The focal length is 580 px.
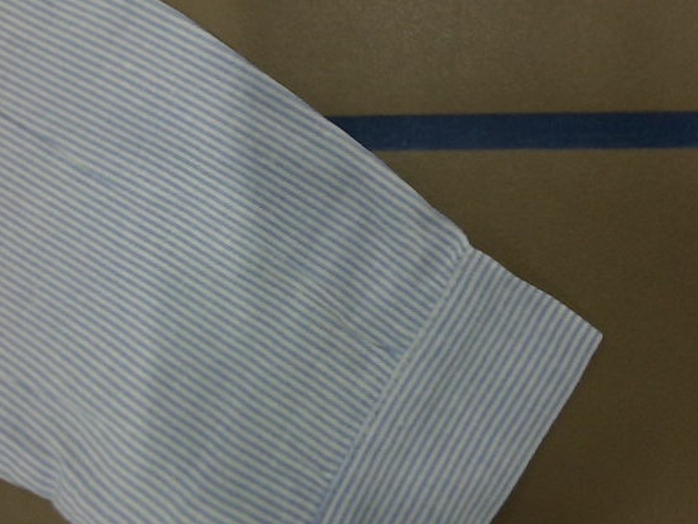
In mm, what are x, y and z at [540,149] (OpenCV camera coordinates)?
(53, -31, 159)

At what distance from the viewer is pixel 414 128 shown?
0.532ft

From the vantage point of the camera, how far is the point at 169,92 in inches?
6.61

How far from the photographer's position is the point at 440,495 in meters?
0.154

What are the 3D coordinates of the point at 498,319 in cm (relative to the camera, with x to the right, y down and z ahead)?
(4.1, 1.6, 15.7)

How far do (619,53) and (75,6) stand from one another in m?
0.156

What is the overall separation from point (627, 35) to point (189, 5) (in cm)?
12.4

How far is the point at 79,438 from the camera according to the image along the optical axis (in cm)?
16.2

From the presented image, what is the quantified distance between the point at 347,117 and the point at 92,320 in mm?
93

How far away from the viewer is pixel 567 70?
159mm

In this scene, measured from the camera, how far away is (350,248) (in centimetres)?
16.1

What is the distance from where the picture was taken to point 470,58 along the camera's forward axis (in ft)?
0.528

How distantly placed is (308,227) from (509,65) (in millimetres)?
72

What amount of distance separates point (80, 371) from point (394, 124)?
0.369 feet

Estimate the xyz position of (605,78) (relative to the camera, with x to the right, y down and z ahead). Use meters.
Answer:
(0.070, -0.050, 0.158)

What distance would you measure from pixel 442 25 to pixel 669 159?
2.84 inches

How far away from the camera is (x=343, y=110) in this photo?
164 mm

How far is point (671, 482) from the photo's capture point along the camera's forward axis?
156 millimetres
